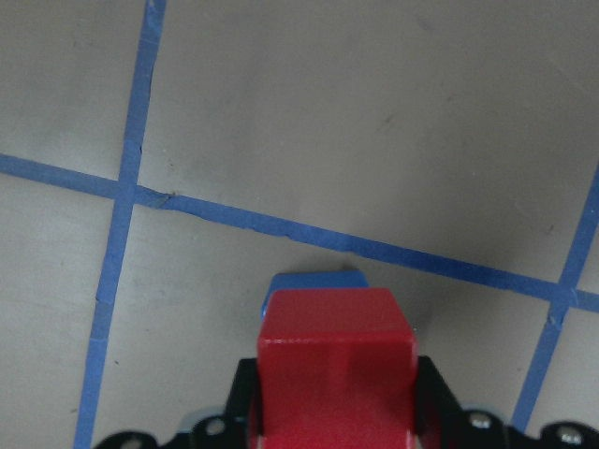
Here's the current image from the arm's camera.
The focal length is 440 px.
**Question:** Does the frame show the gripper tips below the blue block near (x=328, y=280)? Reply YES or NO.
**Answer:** YES.

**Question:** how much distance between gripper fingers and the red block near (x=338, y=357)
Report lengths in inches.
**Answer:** 1.0

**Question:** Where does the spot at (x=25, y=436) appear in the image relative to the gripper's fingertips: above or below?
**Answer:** Below.

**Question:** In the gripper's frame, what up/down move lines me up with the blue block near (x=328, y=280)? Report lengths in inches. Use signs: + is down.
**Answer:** -0.9

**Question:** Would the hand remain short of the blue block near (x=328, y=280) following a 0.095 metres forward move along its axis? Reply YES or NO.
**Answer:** NO.

